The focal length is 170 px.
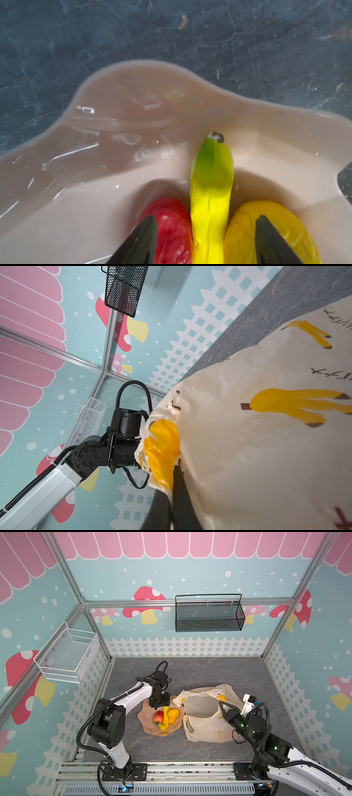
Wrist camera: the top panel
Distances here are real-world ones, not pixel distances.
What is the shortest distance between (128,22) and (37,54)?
58 millimetres

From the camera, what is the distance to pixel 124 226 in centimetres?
15.2

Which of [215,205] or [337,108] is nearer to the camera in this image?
[215,205]

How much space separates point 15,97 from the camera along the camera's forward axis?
127 millimetres

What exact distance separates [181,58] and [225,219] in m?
0.110

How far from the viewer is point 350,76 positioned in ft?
0.410

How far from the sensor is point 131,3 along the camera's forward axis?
4.30 inches

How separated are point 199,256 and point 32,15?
6.91 inches

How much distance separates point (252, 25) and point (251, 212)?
0.411ft

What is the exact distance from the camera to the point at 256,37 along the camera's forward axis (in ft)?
0.378

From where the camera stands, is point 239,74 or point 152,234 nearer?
point 152,234

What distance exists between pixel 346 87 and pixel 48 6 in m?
0.226

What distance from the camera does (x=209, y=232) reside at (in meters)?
0.116

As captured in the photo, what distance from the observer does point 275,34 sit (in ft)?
0.376

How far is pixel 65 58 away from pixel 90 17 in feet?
0.095

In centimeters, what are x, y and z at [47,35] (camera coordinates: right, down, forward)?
(-7.5, -5.4, 11.5)

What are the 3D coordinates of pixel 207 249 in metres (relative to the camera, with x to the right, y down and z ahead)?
(0.022, 0.078, 0.119)

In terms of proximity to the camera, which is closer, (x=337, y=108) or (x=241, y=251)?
(x=241, y=251)

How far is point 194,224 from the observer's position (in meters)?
0.119

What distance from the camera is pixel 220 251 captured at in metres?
0.121

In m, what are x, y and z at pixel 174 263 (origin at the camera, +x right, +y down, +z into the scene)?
(0.000, 0.081, 0.115)

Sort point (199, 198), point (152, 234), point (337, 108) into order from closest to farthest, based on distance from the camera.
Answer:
point (152, 234) < point (199, 198) < point (337, 108)

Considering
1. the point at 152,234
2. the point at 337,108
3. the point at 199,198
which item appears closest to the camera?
the point at 152,234
